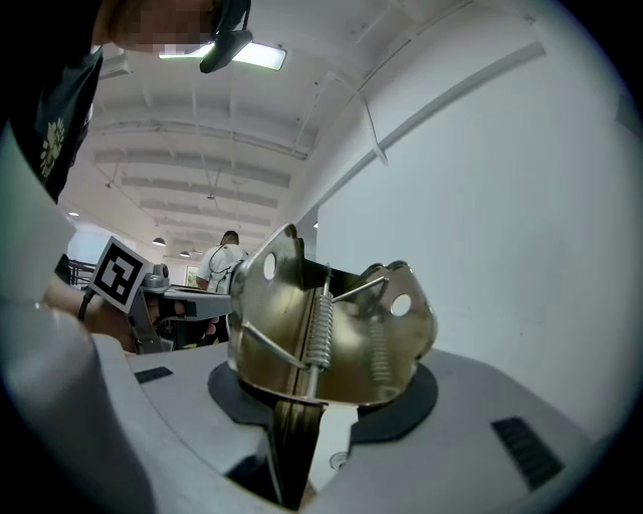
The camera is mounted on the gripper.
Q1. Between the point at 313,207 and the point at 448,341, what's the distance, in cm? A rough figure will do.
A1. 178 centimeters

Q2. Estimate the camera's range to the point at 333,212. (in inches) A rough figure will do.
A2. 57 inches

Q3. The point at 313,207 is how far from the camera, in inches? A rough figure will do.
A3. 72 inches

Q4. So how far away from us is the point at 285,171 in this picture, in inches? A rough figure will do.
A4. 119 inches

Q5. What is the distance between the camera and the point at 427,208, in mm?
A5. 639 millimeters

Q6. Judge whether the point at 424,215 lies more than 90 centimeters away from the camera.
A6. no

